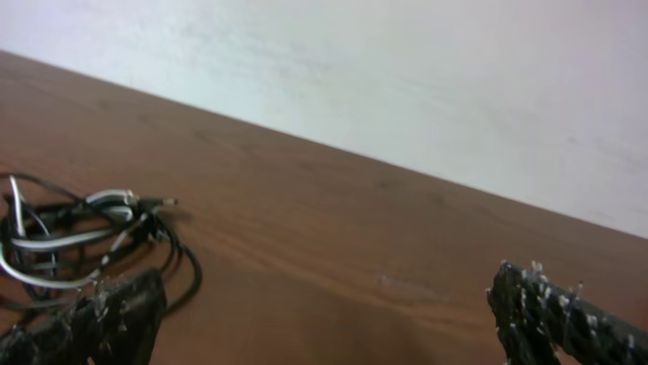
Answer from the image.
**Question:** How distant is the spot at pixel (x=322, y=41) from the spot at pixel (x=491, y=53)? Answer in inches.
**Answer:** 11 in

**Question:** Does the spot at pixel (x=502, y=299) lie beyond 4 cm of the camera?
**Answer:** Yes

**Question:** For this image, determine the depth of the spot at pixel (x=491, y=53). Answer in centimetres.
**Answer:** 51 cm

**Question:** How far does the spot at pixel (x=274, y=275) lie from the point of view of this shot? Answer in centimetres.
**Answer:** 33 cm

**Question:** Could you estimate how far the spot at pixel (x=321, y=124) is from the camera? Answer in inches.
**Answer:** 25 in

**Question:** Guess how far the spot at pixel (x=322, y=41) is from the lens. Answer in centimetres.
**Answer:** 56 cm

